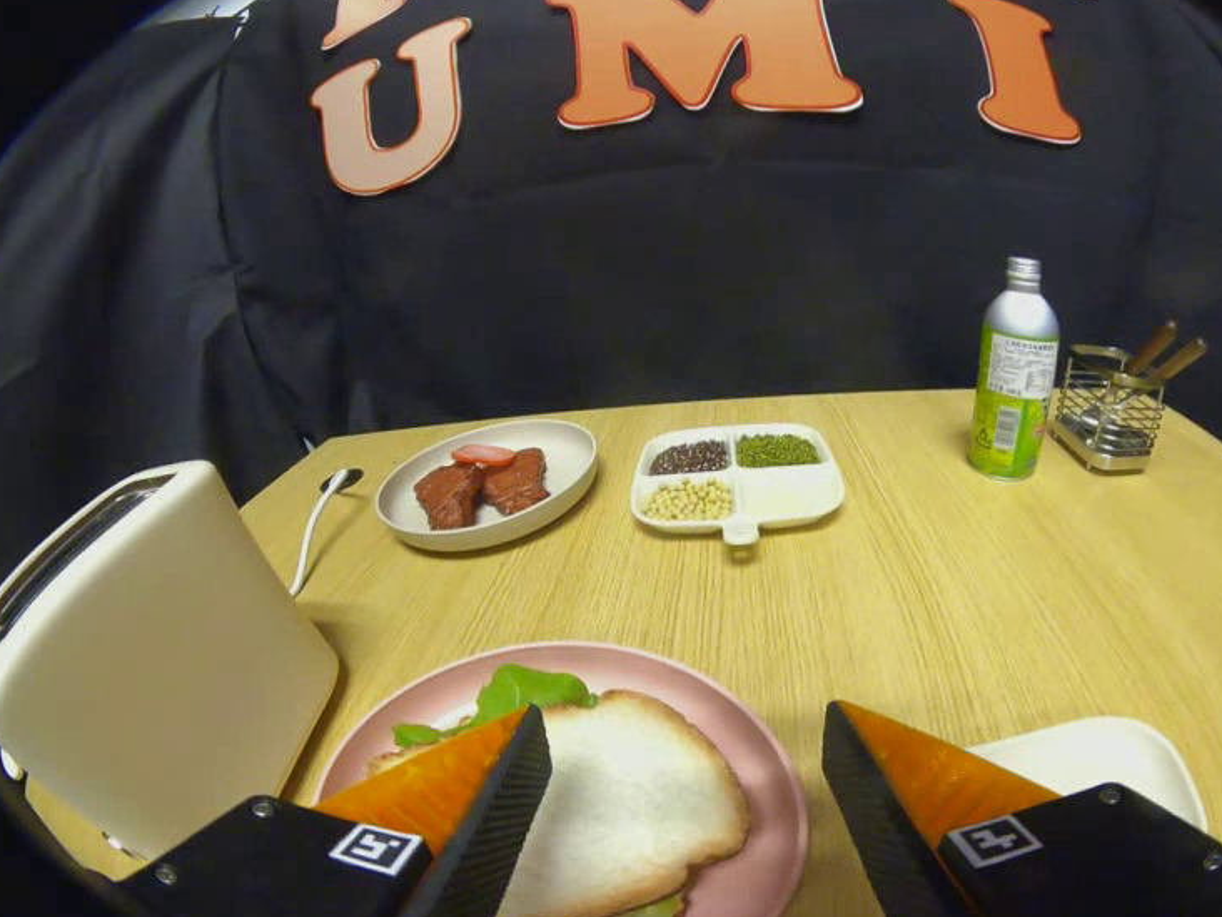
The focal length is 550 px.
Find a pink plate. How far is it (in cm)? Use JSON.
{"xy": [742, 887], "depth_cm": 14.8}
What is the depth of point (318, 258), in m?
0.70
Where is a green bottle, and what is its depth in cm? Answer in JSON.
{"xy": [1015, 369], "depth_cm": 35.8}
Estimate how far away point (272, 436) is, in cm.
81.1
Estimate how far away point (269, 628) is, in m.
0.21
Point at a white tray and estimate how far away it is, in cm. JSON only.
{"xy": [785, 495], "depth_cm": 41.7}
